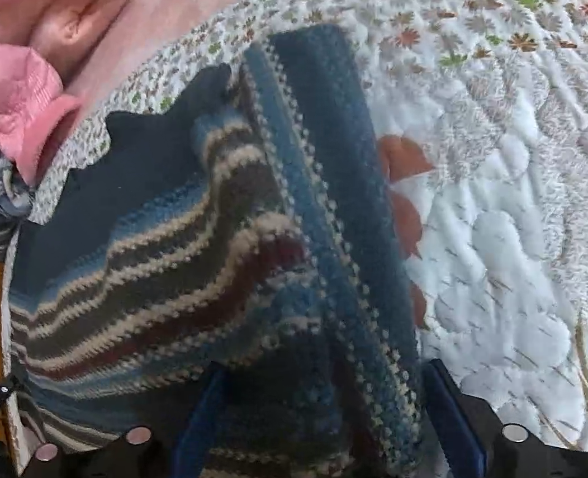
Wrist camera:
closer one (the surface at (280, 50), the surface at (578, 129)) = surface at (578, 129)
closer one (the surface at (461, 344), the surface at (81, 138)) = surface at (461, 344)
closer one (the surface at (96, 370), the surface at (229, 422)) = surface at (229, 422)
the surface at (233, 359) camera distance (mm) = 118
d(the surface at (233, 359), the surface at (229, 422)) (mm) = 26
